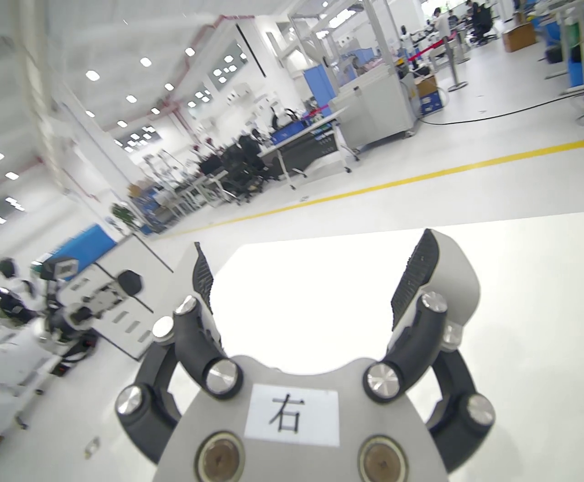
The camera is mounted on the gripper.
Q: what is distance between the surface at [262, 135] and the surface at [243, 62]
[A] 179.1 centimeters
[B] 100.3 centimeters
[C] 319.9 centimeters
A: [C] 319.9 centimeters
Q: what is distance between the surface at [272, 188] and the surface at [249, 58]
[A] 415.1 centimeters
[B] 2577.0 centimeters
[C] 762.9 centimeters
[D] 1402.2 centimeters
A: [A] 415.1 centimeters
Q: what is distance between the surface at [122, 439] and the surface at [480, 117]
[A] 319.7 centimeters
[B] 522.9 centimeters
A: [A] 319.7 centimeters
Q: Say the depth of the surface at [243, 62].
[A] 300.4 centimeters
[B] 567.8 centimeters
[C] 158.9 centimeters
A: [B] 567.8 centimeters
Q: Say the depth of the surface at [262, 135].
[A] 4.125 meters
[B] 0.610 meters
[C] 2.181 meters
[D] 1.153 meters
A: [A] 4.125 meters
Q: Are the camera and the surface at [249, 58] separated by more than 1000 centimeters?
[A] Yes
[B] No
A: [B] No
